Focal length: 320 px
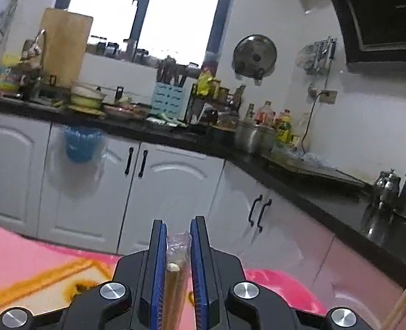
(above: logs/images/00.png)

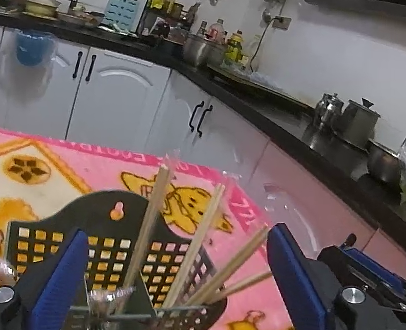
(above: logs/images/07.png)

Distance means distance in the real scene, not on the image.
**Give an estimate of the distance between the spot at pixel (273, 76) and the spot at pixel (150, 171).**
roughly 4.0 ft

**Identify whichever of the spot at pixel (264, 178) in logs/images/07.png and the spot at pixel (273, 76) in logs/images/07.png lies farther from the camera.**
The spot at pixel (273, 76) in logs/images/07.png is further.

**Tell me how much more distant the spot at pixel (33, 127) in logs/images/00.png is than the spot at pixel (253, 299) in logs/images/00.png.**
About 3.8 ft further away.

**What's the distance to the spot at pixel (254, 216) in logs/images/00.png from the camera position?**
Estimated at 3.8 ft.

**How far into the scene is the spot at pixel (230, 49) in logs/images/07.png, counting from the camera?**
Its depth is about 5.8 ft.

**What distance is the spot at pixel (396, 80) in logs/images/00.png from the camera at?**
Roughly 4.0 ft.

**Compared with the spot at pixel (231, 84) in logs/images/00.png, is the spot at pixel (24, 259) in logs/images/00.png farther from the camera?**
no

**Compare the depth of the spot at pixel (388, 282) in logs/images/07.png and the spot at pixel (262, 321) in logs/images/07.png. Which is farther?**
The spot at pixel (262, 321) in logs/images/07.png is more distant.

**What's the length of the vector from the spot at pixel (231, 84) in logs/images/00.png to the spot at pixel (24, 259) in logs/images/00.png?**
About 5.6 ft.

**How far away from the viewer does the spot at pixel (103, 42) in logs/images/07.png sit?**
Looks like 4.2 ft.

